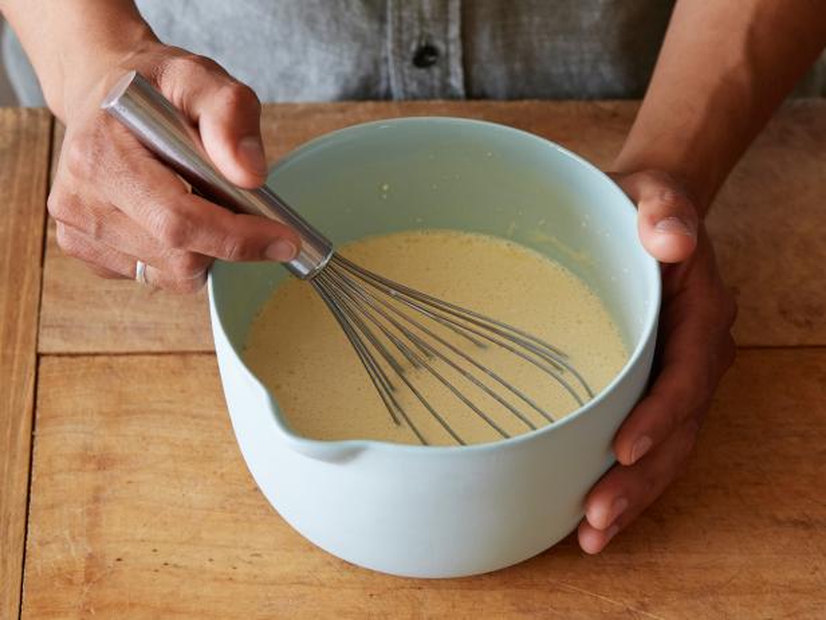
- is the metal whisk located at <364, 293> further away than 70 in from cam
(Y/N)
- N.
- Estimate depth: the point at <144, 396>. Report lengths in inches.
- 30.7 in.
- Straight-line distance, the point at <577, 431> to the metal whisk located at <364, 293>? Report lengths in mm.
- 155 mm.
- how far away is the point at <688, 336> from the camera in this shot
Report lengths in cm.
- 74.2 cm.
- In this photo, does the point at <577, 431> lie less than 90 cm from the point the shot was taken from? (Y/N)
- Y.
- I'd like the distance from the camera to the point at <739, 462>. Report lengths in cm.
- 76.5 cm.
